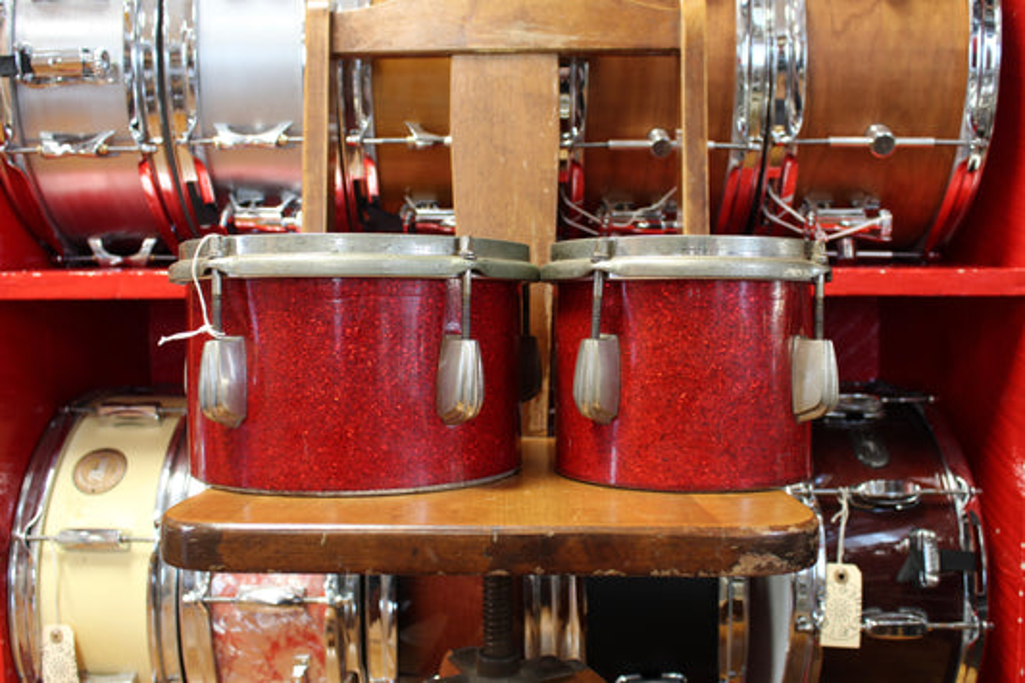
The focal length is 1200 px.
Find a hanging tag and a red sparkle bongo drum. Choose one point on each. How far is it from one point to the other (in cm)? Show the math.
Hanging tag: at (843, 607), depth ≈ 101.7 cm
Red sparkle bongo drum: at (352, 360), depth ≈ 71.9 cm
Gap across the image ≈ 43.3 cm
Depth gap = 101.7 - 71.9 = 29.8 cm
Total distance = sqrt(gap across the image^2 + depth gap^2) = sqrt(43.3^2 + 29.8^2) = 52.6 cm
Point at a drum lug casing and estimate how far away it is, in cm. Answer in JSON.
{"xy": [224, 379], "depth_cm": 71.4}
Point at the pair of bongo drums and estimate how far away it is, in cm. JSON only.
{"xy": [454, 366], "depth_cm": 72.0}
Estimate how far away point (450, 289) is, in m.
0.737
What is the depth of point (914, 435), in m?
1.103
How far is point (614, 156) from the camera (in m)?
1.069
